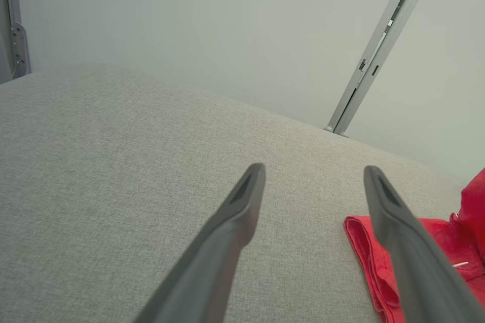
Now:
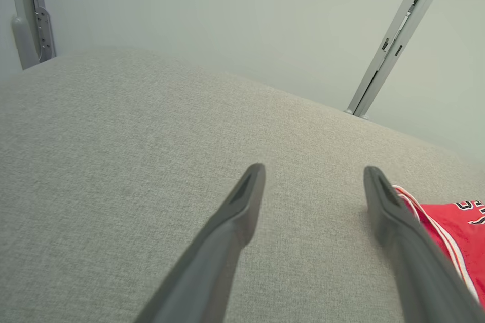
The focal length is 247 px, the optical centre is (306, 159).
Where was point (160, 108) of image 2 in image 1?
[133, 126]
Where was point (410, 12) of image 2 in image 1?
[384, 34]
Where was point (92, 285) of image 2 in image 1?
[51, 308]
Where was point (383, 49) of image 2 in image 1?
[361, 69]
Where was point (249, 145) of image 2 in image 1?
[222, 163]
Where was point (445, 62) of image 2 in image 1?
[419, 81]
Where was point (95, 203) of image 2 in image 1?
[57, 224]
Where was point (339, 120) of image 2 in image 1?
[316, 137]
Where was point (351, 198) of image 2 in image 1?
[325, 214]
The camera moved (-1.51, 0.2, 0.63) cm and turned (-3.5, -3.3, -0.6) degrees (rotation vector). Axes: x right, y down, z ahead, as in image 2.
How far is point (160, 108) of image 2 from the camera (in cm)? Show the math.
In image 1: (133, 126)
Lens distortion: small
With the camera's turn undone = (133, 126) rotated by (3.5, 3.3, 0.6) degrees = (152, 110)
Shift in x = 152 − 160 = -8 px, too small to triangulate
Depth ≈ 30.2 cm
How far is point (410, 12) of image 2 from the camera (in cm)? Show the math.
In image 1: (384, 34)
Lens distortion: small
With the camera's turn undone = (384, 34) rotated by (3.5, 3.3, 0.6) degrees = (404, 12)
Shift in x = 404 − 410 = -6 px, too small to triangulate
Depth ≈ 72.2 cm
